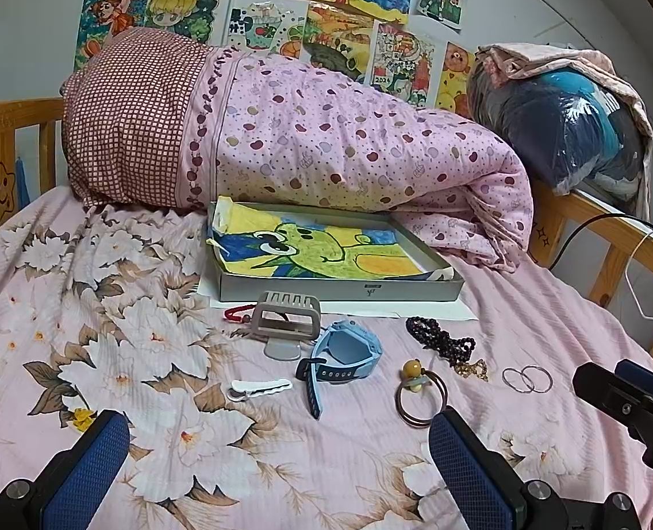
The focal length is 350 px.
(1) how far away is the spot at [113, 335] from the camera in this shot
Measure in m. Tell me briefly.
Solution: About 0.264 metres.
(2) Distance of the spot at [50, 268] relative to the white clip at [261, 387]? Measure in m. Tell me briefly.
Solution: Estimated: 0.303 metres.
(3) Which one's nearer, the white clip at [261, 387] or the spot at [183, 298]? Answer in a sentence.
Solution: That would be the white clip at [261, 387].
(4) Which is more close to camera, the spot at [4, 210] or the spot at [119, 453]? Answer in a sentence.
Solution: The spot at [119, 453] is closer.
(5) Which would the camera see as farther away: the spot at [259, 227] or the spot at [50, 268]? Answer in a sentence.
Solution: That's the spot at [259, 227].
(6) Give me the direct distance from the spot at [259, 227] to the spot at [183, 298]. Measure in m. Tell me briefly.
Solution: Estimated: 0.240 metres.
(7) is the spot at [456, 96] further away than 3 metres from cam
Return a boolean.
Solution: false
